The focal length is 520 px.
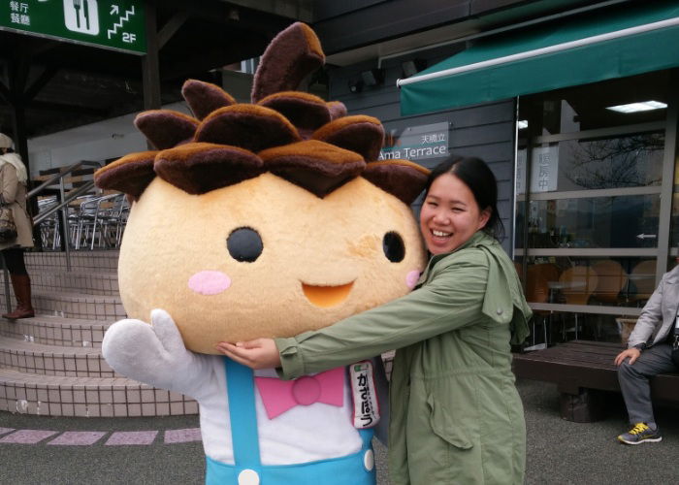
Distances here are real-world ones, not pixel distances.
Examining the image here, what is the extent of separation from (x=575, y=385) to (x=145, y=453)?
11.2 feet

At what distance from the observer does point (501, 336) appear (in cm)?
163

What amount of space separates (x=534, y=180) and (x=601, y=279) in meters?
1.34

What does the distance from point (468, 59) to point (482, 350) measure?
4.02 meters

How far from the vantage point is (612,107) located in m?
5.60

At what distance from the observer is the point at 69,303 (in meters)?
5.78

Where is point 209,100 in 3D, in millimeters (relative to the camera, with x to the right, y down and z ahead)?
(-421, -458, 1670)

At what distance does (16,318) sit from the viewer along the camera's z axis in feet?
18.8

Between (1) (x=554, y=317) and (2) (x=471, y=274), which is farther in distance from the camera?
(1) (x=554, y=317)

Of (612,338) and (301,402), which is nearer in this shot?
(301,402)

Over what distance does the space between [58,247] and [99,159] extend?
225 cm

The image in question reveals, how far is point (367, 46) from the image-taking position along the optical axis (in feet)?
19.8

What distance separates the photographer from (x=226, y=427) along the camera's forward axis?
1.68 m

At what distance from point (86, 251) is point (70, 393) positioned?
4.49m

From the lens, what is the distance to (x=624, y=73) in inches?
150

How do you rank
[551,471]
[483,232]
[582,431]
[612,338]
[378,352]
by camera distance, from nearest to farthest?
1. [378,352]
2. [483,232]
3. [551,471]
4. [582,431]
5. [612,338]

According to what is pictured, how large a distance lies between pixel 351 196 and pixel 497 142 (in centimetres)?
452

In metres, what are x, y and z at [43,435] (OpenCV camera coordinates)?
(-2.40, 1.56, 4.20)

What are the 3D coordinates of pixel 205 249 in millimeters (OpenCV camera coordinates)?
(-382, 21, 1471)

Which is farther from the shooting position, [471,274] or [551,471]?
[551,471]

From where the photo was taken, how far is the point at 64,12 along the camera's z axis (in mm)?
4625

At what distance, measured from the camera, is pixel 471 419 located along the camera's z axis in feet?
5.10

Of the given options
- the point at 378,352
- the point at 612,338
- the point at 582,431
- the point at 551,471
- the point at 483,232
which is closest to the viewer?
the point at 378,352
